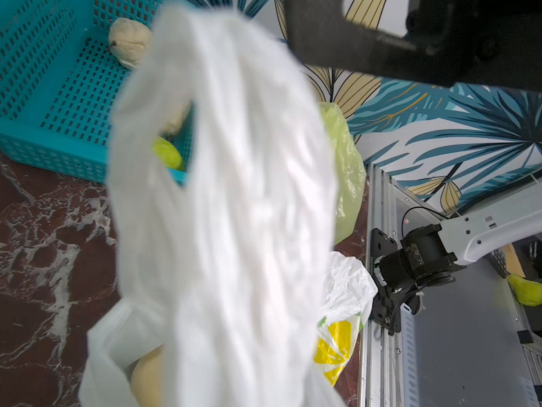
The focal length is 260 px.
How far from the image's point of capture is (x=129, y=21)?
0.415m

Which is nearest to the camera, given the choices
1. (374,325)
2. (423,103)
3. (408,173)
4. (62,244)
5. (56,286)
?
(56,286)

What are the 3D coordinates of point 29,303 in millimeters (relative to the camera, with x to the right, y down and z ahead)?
(-247, 95, 253)

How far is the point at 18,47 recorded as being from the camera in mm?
305

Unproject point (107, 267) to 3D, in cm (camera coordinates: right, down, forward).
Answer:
(-19.7, 7.2, 30.3)

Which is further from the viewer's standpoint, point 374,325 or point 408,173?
point 408,173

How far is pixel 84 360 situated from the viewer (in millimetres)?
253

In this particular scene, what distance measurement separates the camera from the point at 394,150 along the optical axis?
706 mm

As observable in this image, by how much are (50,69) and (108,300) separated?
12.78 inches

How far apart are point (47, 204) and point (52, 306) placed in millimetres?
114

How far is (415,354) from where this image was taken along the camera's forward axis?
1.596 feet

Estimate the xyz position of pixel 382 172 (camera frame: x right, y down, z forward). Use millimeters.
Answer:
(311, -80, 752)

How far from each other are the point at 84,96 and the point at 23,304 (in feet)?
0.935

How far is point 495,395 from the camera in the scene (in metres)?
0.541

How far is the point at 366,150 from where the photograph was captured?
28.65 inches

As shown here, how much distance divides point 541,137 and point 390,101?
32.8 cm

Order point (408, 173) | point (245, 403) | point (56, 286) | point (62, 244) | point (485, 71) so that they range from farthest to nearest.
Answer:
point (408, 173) > point (62, 244) > point (56, 286) > point (485, 71) > point (245, 403)

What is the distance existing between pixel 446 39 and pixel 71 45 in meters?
0.527

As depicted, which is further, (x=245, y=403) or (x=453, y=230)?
(x=453, y=230)

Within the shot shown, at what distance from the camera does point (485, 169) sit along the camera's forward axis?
68.1 cm

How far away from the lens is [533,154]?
63.0 cm

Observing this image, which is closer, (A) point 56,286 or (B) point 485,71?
(B) point 485,71

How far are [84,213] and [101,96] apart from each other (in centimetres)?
19.3
